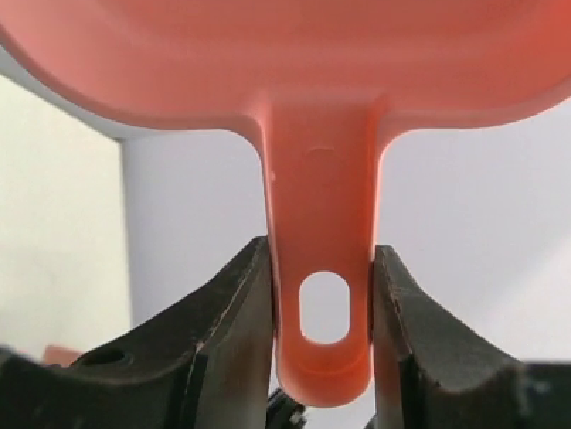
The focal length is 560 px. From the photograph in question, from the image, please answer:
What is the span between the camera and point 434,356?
7.4 cm

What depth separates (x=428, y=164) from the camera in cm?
99.8

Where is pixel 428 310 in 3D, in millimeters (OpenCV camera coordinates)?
(25, 17, 95)

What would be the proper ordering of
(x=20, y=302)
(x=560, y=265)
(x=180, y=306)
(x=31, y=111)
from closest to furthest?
(x=180, y=306) < (x=20, y=302) < (x=31, y=111) < (x=560, y=265)

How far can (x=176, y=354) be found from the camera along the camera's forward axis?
0.078 m

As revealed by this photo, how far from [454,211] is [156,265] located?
54.8cm

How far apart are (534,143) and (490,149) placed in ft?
0.269

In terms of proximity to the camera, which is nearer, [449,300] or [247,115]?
[247,115]

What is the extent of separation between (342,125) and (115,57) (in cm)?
5.3

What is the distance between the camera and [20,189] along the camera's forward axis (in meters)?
0.726

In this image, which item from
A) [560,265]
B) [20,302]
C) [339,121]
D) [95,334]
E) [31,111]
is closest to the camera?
[339,121]

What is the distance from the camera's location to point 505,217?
0.967m

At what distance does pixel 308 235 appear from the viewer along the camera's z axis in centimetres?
13.2

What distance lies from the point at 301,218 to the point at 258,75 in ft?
0.112

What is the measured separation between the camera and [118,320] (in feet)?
3.099

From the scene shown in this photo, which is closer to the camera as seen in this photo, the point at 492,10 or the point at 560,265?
the point at 492,10

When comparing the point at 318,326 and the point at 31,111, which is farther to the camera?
the point at 318,326

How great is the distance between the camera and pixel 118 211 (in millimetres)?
1001

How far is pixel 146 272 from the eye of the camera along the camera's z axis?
3.428 feet

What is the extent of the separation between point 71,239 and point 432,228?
0.588 metres

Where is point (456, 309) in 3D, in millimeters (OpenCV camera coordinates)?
(301, 166, 958)

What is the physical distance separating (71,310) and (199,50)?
29.45 inches

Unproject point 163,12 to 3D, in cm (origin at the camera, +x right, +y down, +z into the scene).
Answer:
(-2.8, -4.7, 13.1)
